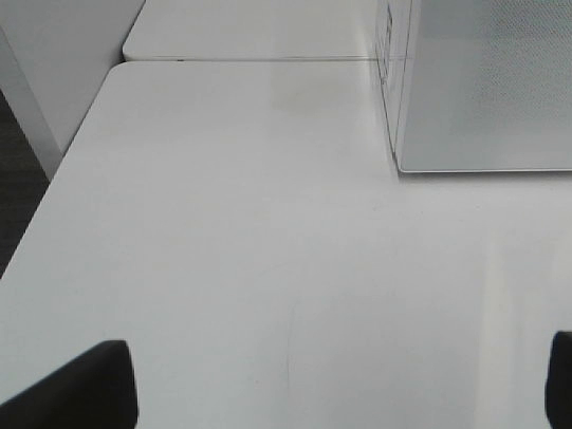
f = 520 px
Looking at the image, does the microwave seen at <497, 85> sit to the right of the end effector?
Yes.
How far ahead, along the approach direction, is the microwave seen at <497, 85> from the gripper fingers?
~36.2 cm.
